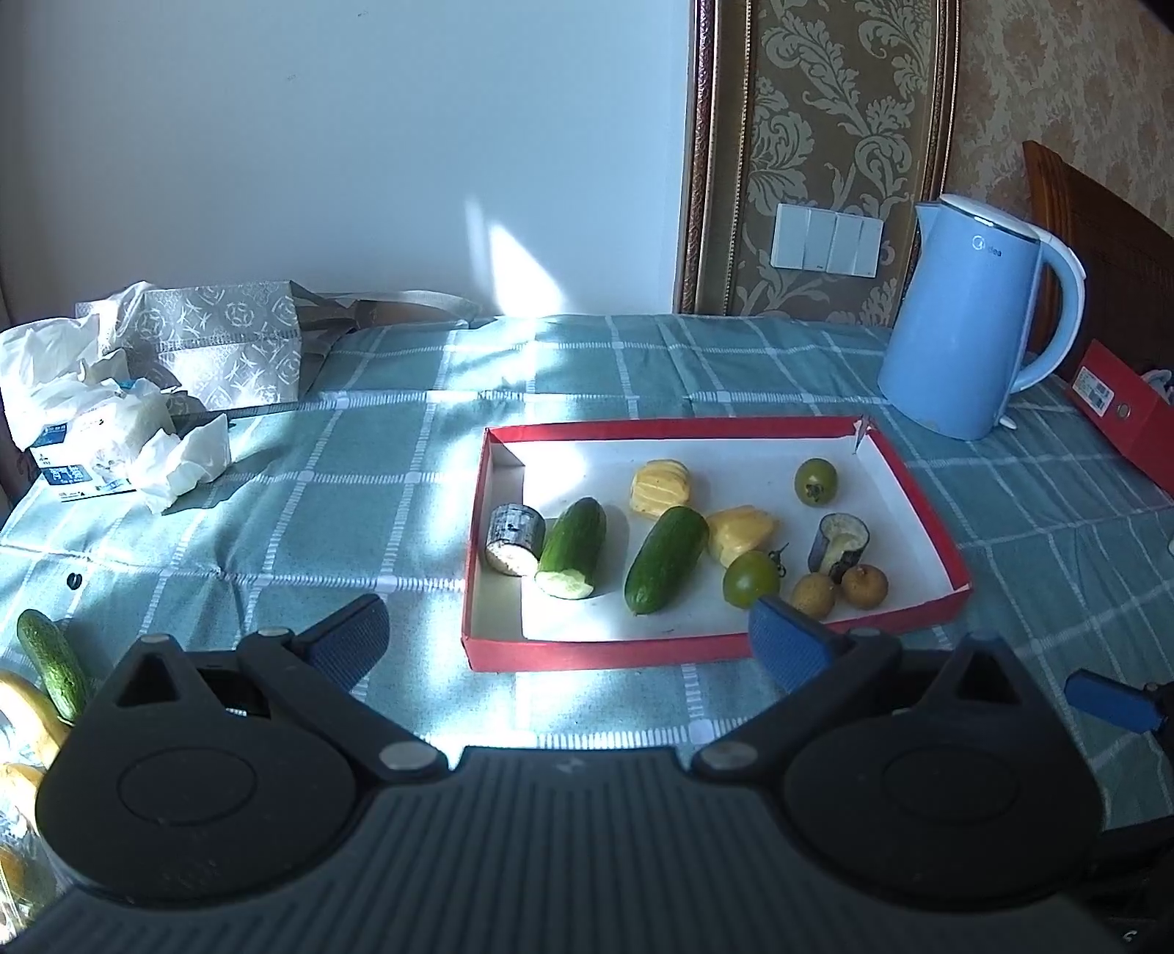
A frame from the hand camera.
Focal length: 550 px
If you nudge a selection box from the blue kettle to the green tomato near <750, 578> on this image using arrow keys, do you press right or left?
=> left
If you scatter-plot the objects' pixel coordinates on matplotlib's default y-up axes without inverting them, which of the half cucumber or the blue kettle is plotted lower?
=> the blue kettle
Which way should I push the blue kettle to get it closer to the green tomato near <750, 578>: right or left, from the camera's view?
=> left
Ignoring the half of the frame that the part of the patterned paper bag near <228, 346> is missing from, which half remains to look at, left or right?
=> left
